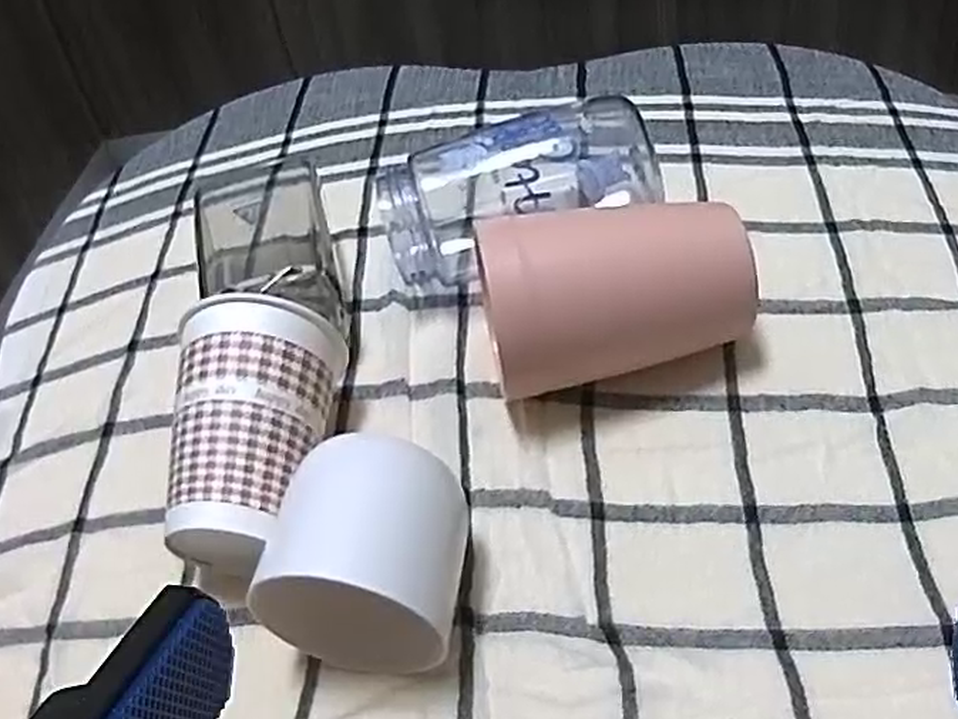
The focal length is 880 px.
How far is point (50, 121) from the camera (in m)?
1.150
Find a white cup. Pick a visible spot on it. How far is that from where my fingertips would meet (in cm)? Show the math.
Where the fingertips would meet: at (597, 582), depth ≈ 12.9 cm
White cup: at (367, 548), depth ≈ 26.0 cm
Ahead = object depth - fingertip depth = 26.0 - 12.9 = 13.1 cm
Right of the fingertips ≈ -7.0 cm
Down from the fingertips ≈ 2.8 cm
Distance = √(ahead² + right² + down²) = √(13.1² + (-7.0)² + 2.8²) = 15.1 cm
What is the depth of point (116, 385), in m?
0.395
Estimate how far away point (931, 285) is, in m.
0.397
